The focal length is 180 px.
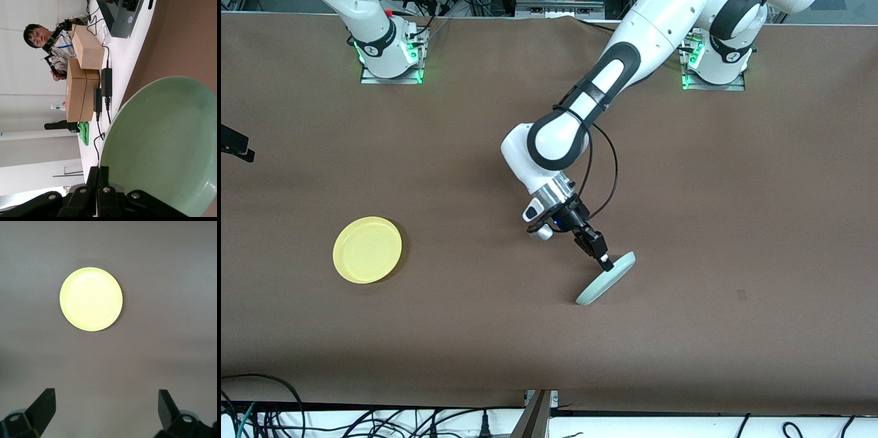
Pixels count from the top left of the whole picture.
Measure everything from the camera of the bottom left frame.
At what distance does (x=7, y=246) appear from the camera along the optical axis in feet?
1.74

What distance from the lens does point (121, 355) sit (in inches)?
21.97

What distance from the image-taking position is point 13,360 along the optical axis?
59.6cm

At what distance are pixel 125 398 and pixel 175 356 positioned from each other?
0.713 feet

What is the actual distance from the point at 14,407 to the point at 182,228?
2.585 ft

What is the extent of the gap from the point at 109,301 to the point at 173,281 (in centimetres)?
19.8

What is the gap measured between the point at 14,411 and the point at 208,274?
775mm

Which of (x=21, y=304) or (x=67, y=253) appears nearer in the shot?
(x=67, y=253)

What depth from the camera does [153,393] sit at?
0.57 meters

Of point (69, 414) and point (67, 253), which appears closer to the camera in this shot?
point (67, 253)

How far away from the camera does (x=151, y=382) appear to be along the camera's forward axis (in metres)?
0.56

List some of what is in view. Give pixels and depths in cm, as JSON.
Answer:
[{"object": "yellow plate", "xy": [91, 298], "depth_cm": 52.9}]

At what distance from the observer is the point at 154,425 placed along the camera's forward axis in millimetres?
594

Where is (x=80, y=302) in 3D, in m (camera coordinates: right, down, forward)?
(-0.084, -0.080, 0.534)

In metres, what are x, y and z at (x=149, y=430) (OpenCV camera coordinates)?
(0.142, 0.354, 0.599)

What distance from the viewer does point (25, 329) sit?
0.57 metres

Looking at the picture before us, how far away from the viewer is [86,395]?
1.955ft

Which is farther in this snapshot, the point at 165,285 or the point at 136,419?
the point at 136,419
